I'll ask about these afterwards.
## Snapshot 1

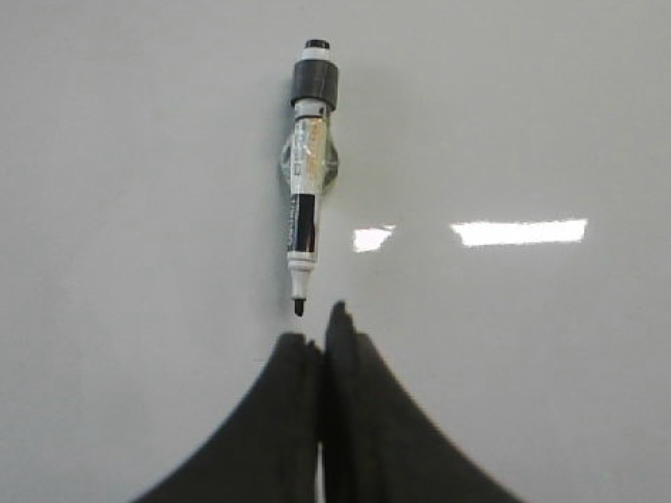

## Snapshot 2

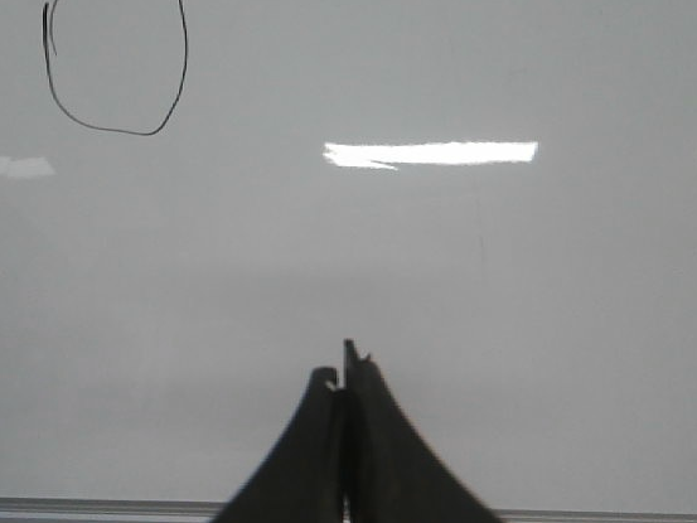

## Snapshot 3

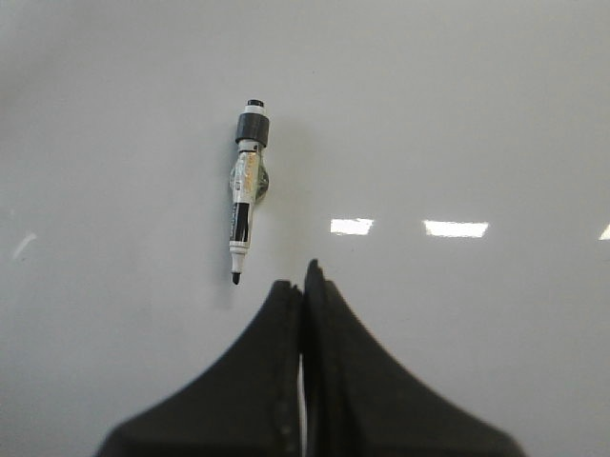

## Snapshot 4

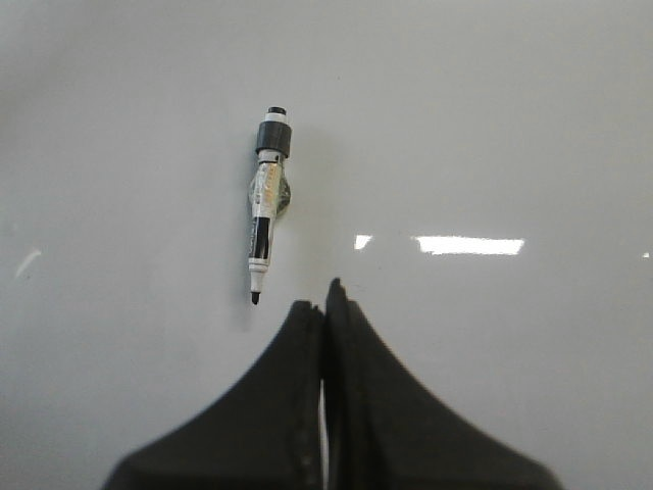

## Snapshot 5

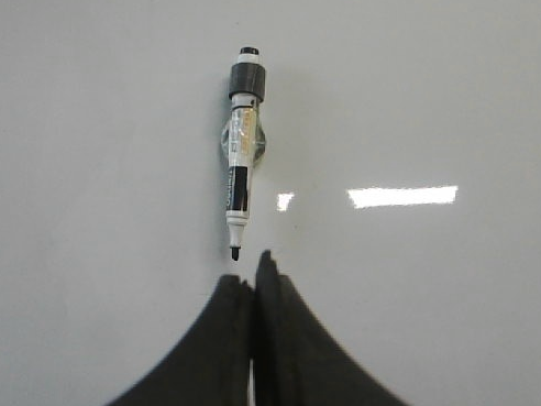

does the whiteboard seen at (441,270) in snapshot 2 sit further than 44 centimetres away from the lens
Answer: no
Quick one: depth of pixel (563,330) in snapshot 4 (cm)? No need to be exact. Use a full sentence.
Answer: The distance between the camera and pixel (563,330) in snapshot 4 comes out to 36 centimetres.
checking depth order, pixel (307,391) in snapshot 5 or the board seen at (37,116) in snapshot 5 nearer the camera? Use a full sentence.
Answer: Of pixel (307,391) in snapshot 5 and the board seen at (37,116) in snapshot 5, the camera is closer to pixel (307,391) in snapshot 5.
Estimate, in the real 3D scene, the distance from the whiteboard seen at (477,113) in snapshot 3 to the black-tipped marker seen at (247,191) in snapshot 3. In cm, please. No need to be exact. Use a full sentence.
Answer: Between the whiteboard seen at (477,113) in snapshot 3 and the black-tipped marker seen at (247,191) in snapshot 3, the distance is 20 centimetres.
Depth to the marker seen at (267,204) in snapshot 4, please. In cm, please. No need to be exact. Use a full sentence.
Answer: Measured from the camera, the marker seen at (267,204) in snapshot 4 is 34 centimetres away.
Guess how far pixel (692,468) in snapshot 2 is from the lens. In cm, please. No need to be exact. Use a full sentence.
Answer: The range from the camera to pixel (692,468) in snapshot 2 is 34 centimetres.
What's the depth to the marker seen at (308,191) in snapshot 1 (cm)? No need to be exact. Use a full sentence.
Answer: The picture puts the marker seen at (308,191) in snapshot 1 at a depth of 34 centimetres.
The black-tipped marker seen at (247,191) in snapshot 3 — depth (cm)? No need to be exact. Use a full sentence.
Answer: The range from the camera to the black-tipped marker seen at (247,191) in snapshot 3 is 34 centimetres.
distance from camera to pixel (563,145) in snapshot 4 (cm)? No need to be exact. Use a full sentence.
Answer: Pixel (563,145) in snapshot 4 lies at roughly 38 centimetres from the camera.
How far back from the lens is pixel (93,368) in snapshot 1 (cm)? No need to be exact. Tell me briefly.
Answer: Pixel (93,368) in snapshot 1 is at a depth of 35 centimetres.
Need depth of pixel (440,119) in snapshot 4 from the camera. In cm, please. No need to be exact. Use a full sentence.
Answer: Seen from the camera, pixel (440,119) in snapshot 4 lies at a depth of 38 centimetres.
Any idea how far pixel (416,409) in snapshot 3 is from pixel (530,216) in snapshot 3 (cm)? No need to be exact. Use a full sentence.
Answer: A string stretched from pixel (416,409) in snapshot 3 to pixel (530,216) in snapshot 3 would measure 34 centimetres.
